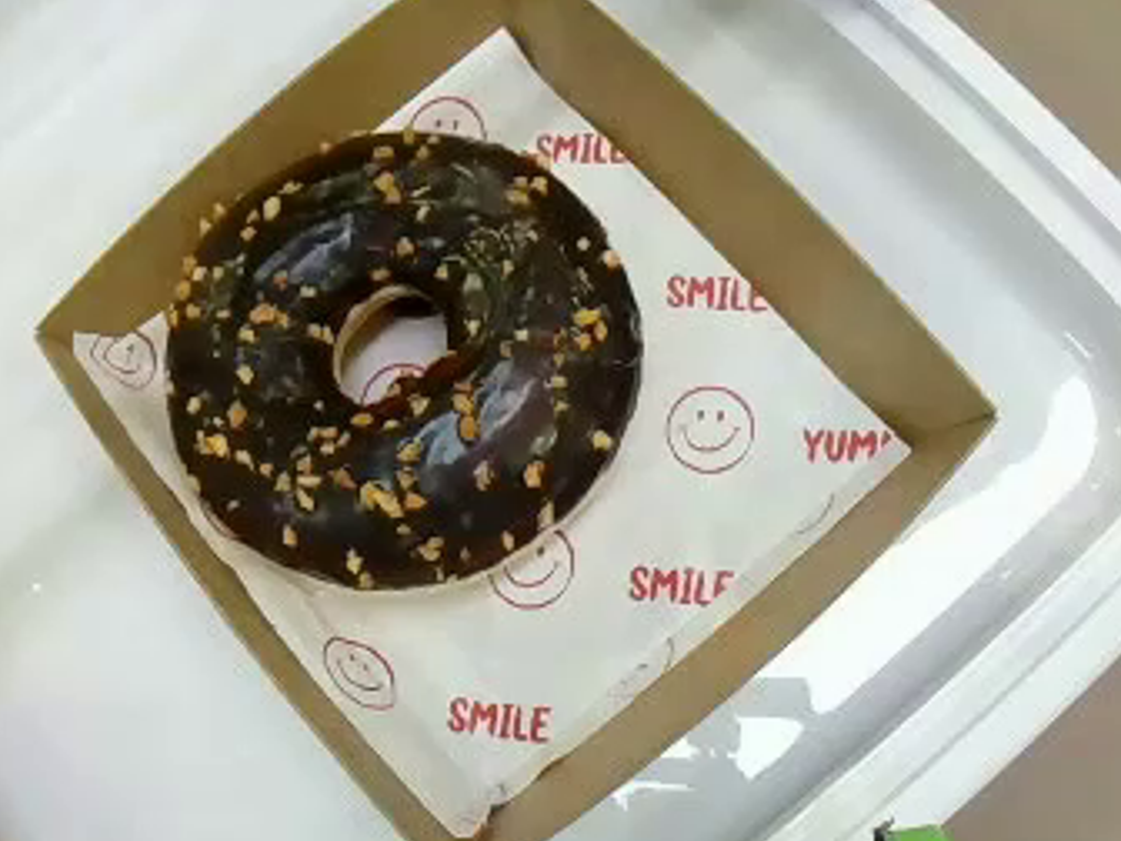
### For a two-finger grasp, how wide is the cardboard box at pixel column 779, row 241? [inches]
5.3

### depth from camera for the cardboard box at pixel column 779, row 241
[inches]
9.1

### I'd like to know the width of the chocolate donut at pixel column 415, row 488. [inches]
3.5

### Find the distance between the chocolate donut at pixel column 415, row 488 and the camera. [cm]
21.1

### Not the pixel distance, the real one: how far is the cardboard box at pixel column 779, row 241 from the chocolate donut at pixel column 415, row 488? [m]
0.088

